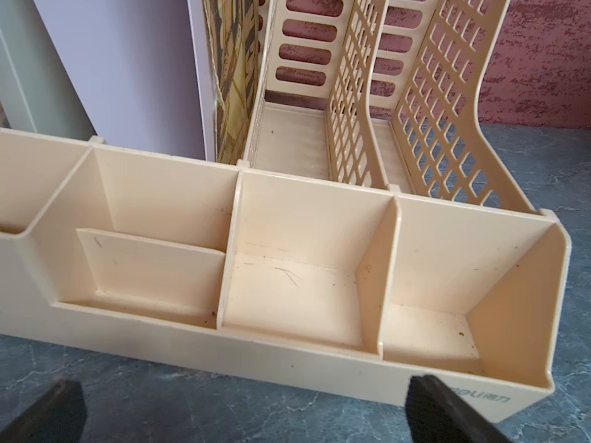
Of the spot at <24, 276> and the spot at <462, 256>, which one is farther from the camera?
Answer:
the spot at <462, 256>
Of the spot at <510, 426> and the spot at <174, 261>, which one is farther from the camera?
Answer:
the spot at <510, 426>
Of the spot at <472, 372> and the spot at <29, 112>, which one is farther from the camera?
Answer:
the spot at <472, 372>
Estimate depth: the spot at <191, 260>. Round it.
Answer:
about 7 inches
